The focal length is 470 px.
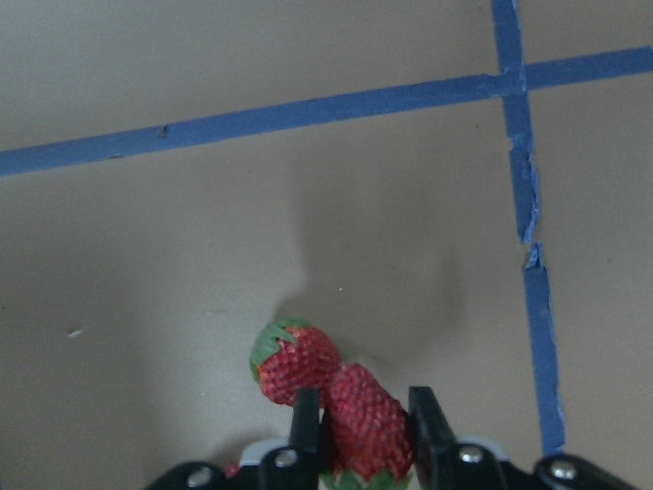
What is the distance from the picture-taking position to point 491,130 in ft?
0.603

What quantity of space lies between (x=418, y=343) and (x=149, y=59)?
0.155m

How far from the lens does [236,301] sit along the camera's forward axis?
0.192m

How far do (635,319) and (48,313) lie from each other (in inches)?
9.38

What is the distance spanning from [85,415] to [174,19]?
0.166 meters

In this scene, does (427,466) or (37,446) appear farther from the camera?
(37,446)

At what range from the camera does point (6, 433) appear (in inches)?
7.88

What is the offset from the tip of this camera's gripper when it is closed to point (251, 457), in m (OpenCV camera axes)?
(-0.042, 0.025, 0.025)

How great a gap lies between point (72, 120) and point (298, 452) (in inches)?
6.16

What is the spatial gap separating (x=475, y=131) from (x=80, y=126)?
0.157 m

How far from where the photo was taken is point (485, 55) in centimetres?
18.2

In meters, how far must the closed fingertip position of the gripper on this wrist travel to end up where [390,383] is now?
0.035

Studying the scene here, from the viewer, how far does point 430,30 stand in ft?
0.597

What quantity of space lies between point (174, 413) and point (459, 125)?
0.164 metres

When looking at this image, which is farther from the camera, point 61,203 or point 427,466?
point 61,203

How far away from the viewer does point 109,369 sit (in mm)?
196

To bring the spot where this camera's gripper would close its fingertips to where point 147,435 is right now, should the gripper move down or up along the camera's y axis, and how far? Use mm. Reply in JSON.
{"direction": "down", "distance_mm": 21}

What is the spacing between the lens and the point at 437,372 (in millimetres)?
192

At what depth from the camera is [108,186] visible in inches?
7.50

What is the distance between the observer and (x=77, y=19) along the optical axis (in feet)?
0.610

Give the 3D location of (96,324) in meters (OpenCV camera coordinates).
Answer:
(-0.095, 0.032, 0.195)

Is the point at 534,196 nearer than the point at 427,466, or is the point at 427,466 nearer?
the point at 427,466

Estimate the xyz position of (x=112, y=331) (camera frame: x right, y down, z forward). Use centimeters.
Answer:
(-8.9, 3.5, 19.5)

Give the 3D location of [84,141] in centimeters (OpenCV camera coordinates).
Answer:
(-9.8, -4.2, 18.9)

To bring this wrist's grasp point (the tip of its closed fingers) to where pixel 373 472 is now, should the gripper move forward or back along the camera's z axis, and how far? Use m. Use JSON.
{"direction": "back", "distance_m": 0.029}
